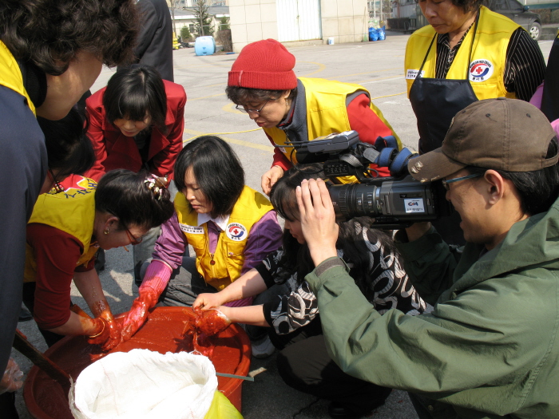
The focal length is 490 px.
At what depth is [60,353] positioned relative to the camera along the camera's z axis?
7.17 ft

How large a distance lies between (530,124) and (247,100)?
56.6 inches

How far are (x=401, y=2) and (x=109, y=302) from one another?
30.0m

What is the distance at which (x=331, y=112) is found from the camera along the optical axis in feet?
7.58

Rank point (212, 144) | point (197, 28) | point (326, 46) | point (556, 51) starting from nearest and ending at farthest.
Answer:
1. point (556, 51)
2. point (212, 144)
3. point (326, 46)
4. point (197, 28)

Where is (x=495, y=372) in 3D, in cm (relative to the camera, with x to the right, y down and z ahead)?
(48, 36, 109)

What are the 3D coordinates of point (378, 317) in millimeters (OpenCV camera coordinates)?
(259, 281, 1266)

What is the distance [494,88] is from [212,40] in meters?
20.1

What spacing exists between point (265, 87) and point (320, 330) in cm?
114

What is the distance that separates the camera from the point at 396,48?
16.6 meters

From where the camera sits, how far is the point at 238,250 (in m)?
2.49

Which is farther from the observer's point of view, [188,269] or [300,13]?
[300,13]

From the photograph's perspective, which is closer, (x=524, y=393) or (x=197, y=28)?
(x=524, y=393)

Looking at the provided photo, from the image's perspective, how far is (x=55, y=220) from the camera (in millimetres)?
1924

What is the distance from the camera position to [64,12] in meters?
1.07

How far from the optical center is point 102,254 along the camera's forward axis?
3.37 meters

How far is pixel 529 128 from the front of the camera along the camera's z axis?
3.78 feet

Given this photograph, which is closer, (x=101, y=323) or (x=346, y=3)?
(x=101, y=323)

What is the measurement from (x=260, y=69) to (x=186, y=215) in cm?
84

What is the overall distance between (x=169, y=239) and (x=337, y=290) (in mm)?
1504

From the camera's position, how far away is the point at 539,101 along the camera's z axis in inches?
83.2

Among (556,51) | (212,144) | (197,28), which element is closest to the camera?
(556,51)

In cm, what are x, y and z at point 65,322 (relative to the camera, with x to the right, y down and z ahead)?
(-89, 47, 202)
